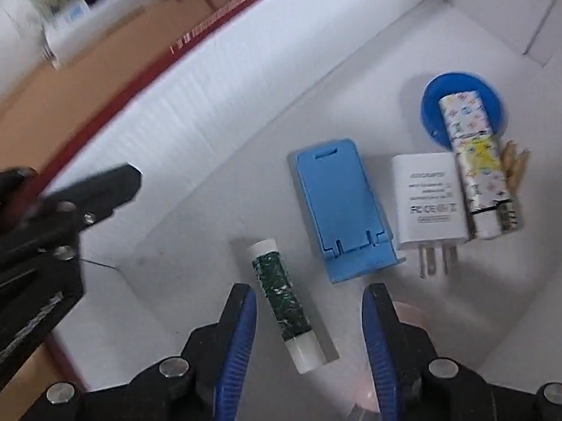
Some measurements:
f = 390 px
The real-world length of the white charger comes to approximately 62 millimetres.
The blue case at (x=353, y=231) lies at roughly 205 millimetres from the camera.
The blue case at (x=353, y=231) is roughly 37 millimetres across.
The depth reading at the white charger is 191 millimetres.
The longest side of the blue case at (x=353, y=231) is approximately 77 millimetres.
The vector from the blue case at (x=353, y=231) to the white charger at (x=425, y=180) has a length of 47 millimetres.
